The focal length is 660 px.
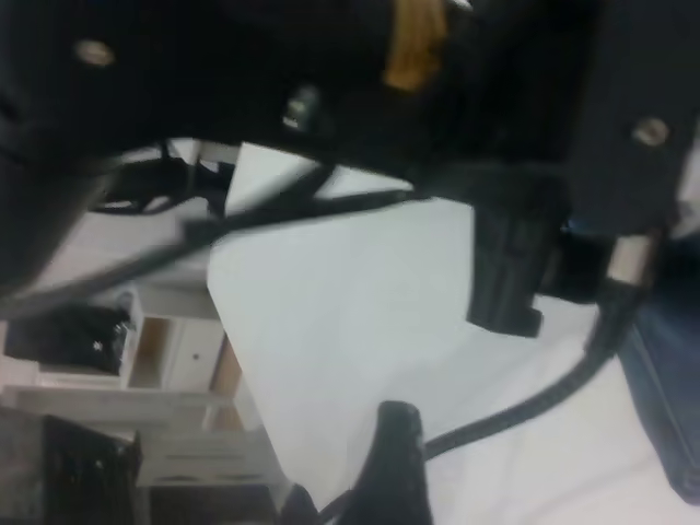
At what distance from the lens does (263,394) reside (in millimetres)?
670

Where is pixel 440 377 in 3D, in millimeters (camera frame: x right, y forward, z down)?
(62, 430, 71)

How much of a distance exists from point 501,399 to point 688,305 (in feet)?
0.434

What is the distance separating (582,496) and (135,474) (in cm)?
112.3

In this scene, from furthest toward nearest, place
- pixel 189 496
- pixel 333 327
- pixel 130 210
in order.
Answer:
1. pixel 130 210
2. pixel 189 496
3. pixel 333 327

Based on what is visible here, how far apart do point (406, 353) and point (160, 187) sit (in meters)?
1.789

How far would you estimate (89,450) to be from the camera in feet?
4.240

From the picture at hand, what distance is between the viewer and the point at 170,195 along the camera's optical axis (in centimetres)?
212.8

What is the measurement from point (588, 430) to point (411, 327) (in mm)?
162

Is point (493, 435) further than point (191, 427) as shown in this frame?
No

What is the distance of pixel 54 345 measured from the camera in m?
3.301

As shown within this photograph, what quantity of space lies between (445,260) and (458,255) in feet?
0.046

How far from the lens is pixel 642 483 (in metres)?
0.296

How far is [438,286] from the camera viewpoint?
0.445 meters

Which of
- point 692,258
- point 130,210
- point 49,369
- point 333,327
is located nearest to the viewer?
point 692,258

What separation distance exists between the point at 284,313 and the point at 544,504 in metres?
0.359

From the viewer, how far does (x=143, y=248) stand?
3.078 meters

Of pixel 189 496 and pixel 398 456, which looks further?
pixel 189 496

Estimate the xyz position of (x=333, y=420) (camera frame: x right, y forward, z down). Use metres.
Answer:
(-0.009, 0.540, 0.124)

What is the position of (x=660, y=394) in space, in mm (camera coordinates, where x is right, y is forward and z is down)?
(135, 288, 54)

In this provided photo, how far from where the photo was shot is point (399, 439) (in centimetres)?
10.8

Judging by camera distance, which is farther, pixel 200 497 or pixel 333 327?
pixel 200 497

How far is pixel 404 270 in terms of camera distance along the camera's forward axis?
1.587ft
